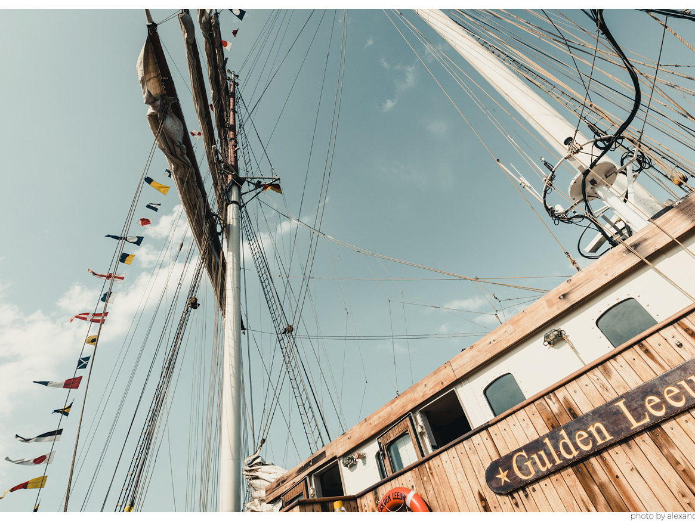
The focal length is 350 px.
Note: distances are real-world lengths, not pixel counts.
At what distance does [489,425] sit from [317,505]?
296 cm

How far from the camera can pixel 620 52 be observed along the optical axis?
320 cm

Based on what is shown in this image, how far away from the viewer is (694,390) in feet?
10.4

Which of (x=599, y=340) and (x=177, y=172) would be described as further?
(x=177, y=172)

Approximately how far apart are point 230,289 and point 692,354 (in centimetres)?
952

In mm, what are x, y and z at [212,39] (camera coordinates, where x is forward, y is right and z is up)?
(12753, -4818, 7899)

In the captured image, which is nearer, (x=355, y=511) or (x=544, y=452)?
(x=544, y=452)

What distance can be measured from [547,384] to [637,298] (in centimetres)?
146

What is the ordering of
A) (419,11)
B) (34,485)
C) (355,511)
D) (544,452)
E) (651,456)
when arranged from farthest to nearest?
(419,11), (34,485), (355,511), (544,452), (651,456)

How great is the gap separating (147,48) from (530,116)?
413 inches

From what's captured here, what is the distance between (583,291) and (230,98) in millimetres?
19076

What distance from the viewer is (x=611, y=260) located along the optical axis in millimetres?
4321

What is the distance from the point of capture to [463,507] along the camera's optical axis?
14.7 feet

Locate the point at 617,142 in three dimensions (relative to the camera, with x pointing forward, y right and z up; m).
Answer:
(7.21, 5.56, 2.44)

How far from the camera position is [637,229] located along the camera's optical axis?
766 cm

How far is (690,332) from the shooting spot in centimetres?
339

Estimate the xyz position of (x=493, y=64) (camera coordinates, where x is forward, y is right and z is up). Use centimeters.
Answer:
(902, 374, 502)

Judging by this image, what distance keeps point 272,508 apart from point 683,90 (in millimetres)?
12239

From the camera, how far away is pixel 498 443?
439cm

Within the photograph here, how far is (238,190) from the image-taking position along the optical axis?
13.7 m

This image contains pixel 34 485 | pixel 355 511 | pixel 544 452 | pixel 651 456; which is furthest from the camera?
pixel 34 485

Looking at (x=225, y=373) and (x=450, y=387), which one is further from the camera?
(x=225, y=373)

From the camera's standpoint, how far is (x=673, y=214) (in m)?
3.96
